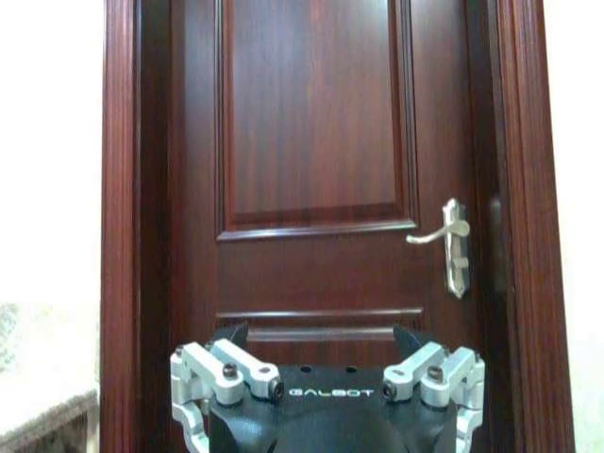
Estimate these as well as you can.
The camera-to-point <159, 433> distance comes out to 25.2 inches.
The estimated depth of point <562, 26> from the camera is 19.9 inches.
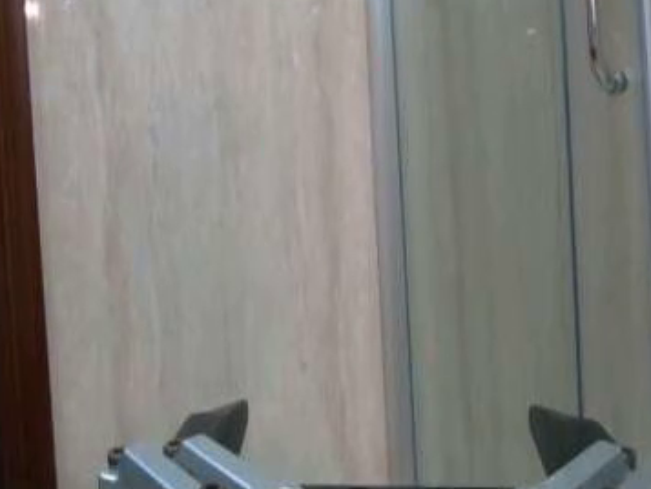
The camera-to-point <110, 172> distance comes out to 31.9 inches.
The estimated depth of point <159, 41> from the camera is 32.9 inches.
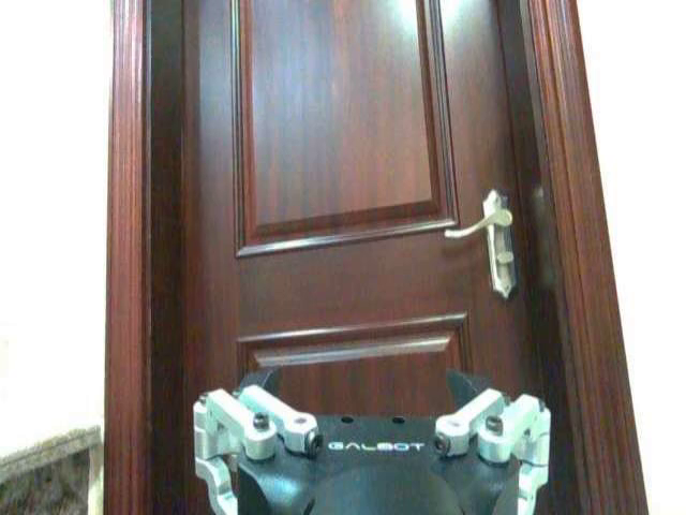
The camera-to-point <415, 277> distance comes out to 25.4 inches.
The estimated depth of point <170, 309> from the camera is 26.2 inches.
